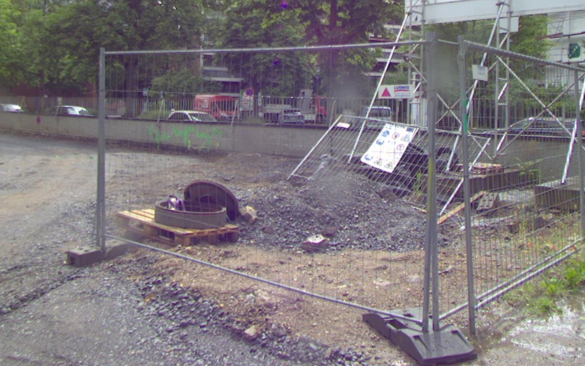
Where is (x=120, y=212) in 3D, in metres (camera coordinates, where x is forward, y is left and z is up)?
(7.96, 2.31, -0.38)

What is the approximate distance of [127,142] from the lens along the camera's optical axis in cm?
2285

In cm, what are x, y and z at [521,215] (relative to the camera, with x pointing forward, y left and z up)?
(905, -338, -45)

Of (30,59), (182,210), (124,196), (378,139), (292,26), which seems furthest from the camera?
(292,26)

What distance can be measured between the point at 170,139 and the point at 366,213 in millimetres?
14306

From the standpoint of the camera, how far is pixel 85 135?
2493 cm

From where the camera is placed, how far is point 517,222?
7.96m

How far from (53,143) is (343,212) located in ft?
66.5

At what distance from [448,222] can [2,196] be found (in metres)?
7.15

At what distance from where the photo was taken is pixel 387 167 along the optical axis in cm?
1119

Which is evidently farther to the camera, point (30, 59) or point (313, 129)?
point (30, 59)

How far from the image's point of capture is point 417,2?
1364 cm

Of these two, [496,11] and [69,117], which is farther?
[69,117]

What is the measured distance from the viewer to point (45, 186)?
1119cm

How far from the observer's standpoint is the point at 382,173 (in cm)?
1142

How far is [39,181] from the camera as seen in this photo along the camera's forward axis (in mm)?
11751

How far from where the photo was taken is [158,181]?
1145 cm

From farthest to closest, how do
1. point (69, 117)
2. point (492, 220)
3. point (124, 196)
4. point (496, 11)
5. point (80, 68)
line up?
point (80, 68)
point (69, 117)
point (496, 11)
point (124, 196)
point (492, 220)

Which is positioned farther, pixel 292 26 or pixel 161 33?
pixel 292 26

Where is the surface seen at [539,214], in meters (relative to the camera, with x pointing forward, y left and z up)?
(8.82, -3.54, -0.42)

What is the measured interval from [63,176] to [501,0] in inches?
391

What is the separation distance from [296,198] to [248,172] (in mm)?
6532

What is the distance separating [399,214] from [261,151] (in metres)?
9.78
